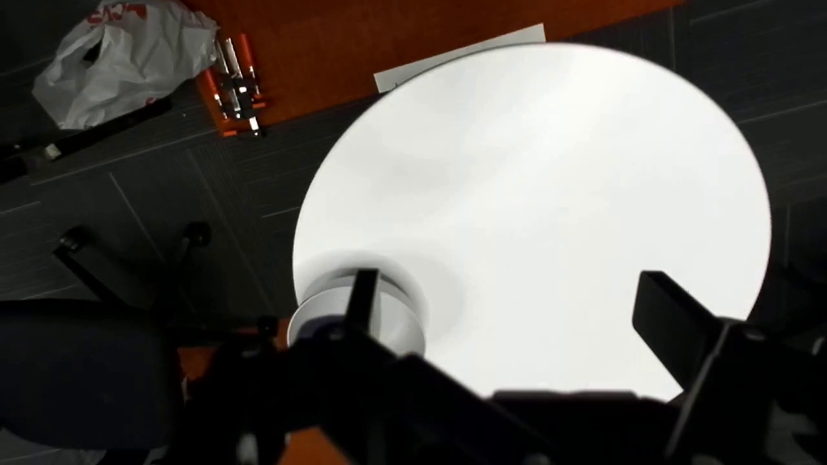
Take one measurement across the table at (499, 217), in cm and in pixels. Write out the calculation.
True span ≈ 56.5 cm
Edges: (301, 205), (770, 234)
Apparent span = √((770 − 301)² + (234 − 205)²) = 470 px
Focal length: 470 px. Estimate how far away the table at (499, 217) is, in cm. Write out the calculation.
Distance from the camera = focal length × true span ÷ apparent span = 470 × 56.5 ÷ 470 = 56.5 cm
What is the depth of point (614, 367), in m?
0.682
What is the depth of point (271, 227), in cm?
139.6
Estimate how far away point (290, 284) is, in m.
1.491
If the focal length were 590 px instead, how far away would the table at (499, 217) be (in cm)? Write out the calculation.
Distance from the camera = focal length × true span ÷ apparent span = 590 × 56.5 ÷ 470 = 70.9 cm
